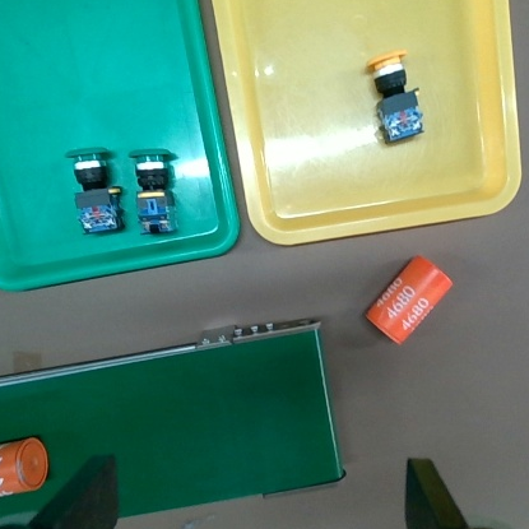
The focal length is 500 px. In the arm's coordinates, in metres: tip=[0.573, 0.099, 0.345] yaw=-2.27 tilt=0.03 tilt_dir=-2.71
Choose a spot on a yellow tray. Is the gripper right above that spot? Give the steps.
Yellow tray: pixel (323, 177)
Where the gripper would land: (277, 306)
Error right in the image: about 0.047 m
Error up in the image: about 0.129 m
Image right, in the arm's axes = (cos(yaw), sin(yaw)) = (cos(-2.27), sin(-2.27)) = (-0.644, -0.765)
Image up, in the arm's axes = (-sin(yaw), cos(yaw)) = (0.765, -0.644)
Move = error right * image right + error up * image up = 0.047 * (-0.644, -0.765) + 0.129 * (0.765, -0.644) = (0.068, -0.119) m
Goal = tip + move = (0.573, 0.099) + (0.068, -0.119) = (0.641, -0.020) m
Length of the move = sqrt(0.068^2 + (-0.119)^2) = 0.137 m
Lined up (within 0.02 m)? 0.137 >= 0.02, so no
